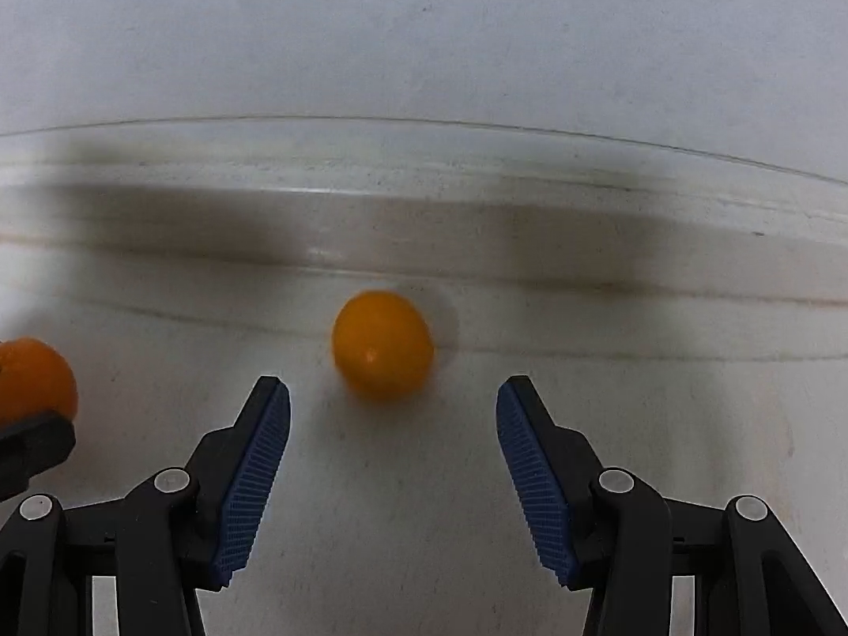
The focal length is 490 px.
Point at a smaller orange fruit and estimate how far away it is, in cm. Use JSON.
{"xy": [382, 352], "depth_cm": 14.3}
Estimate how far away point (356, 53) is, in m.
0.13
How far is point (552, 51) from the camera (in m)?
0.12
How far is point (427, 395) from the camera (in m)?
0.16
